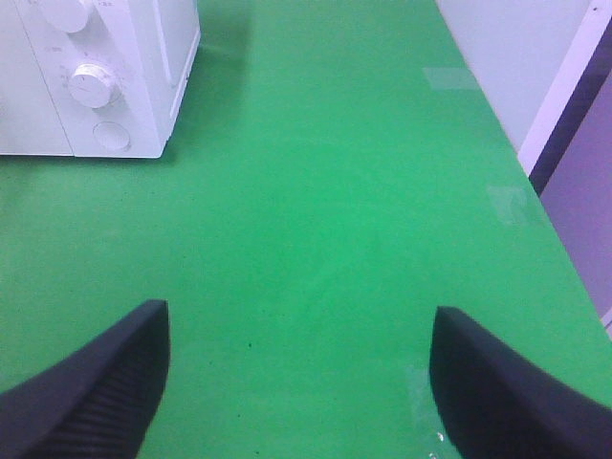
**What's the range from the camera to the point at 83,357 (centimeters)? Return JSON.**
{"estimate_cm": 8.8}

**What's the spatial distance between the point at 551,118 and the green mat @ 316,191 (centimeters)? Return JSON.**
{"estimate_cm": 27.4}

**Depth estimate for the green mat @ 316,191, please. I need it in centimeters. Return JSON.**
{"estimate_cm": 51.3}

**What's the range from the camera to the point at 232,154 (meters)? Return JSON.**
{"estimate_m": 0.548}

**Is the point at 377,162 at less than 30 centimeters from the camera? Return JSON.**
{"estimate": false}

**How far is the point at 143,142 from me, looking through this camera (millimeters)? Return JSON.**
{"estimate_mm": 500}

